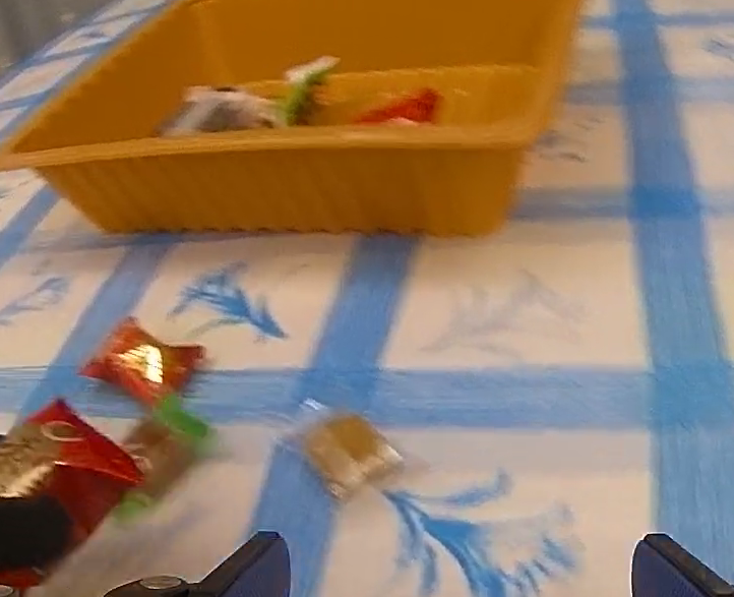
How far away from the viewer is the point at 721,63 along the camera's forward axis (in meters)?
0.391

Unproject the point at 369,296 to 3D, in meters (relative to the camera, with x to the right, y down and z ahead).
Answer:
(0.001, -0.001, 0.291)

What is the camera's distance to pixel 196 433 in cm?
24.4

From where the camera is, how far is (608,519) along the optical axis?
191 mm

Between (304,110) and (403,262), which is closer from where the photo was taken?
(403,262)

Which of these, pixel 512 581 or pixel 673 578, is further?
pixel 512 581

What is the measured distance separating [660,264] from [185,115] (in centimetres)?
24.9

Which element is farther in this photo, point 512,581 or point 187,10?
point 187,10

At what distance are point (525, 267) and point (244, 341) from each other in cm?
11.0

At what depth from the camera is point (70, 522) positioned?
177 millimetres

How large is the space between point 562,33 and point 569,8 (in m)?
0.030

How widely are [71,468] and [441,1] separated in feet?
1.087

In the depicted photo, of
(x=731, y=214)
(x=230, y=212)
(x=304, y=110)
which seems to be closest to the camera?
(x=731, y=214)

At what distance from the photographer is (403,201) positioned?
29.9 cm

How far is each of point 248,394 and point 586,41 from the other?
0.320m

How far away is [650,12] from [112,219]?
1.201 ft

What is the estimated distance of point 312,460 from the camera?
22.2 centimetres

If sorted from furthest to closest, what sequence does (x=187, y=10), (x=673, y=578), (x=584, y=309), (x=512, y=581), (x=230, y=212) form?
1. (x=187, y=10)
2. (x=230, y=212)
3. (x=584, y=309)
4. (x=512, y=581)
5. (x=673, y=578)

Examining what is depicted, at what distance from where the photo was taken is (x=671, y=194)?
0.302 metres

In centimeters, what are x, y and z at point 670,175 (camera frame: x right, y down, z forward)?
(13.1, -5.6, 31.2)

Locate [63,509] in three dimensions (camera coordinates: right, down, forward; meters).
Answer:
(-0.077, 0.050, 0.174)

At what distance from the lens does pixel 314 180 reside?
30.0 centimetres

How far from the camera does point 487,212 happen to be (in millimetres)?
294
